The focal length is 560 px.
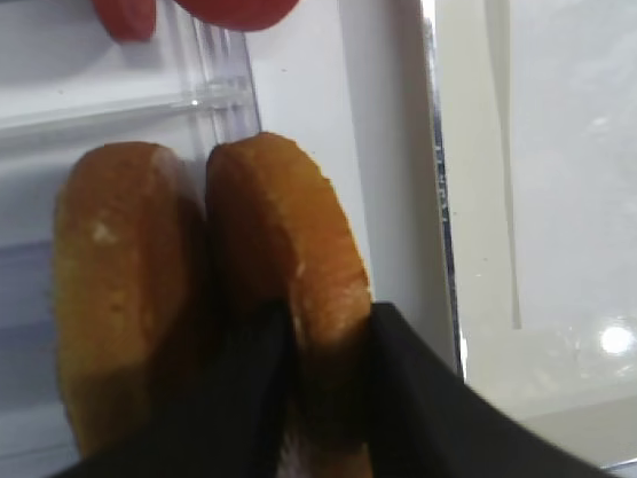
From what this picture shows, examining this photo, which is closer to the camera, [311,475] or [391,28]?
[311,475]

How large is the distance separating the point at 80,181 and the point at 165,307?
30 millimetres

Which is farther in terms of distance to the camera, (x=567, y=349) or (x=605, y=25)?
(x=567, y=349)

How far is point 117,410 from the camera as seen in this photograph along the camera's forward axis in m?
0.101

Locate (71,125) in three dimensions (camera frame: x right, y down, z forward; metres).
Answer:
(-0.081, -0.038, 0.186)

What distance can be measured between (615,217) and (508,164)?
49 millimetres

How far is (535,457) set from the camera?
6.4 centimetres

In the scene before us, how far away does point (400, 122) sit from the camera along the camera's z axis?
0.649 ft

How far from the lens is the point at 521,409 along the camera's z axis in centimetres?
23.2

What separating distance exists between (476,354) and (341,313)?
0.443 feet

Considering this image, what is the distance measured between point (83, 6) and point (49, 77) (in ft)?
0.082

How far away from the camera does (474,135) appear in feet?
0.653

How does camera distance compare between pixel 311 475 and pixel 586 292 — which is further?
pixel 586 292

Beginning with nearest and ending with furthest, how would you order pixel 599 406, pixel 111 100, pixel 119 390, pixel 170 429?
1. pixel 170 429
2. pixel 119 390
3. pixel 111 100
4. pixel 599 406

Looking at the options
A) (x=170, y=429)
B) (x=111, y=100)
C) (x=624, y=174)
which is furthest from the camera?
(x=624, y=174)

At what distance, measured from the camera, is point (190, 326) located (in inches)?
4.87

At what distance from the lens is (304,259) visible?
0.104 m

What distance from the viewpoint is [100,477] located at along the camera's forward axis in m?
0.060

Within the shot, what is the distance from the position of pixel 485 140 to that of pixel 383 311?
112mm

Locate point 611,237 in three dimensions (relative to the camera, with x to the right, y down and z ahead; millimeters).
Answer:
(113, -1, 216)

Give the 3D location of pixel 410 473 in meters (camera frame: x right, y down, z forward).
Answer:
(0.011, 0.029, 0.071)

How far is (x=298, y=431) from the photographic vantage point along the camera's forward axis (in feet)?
0.369

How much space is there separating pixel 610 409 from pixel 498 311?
6.9cm
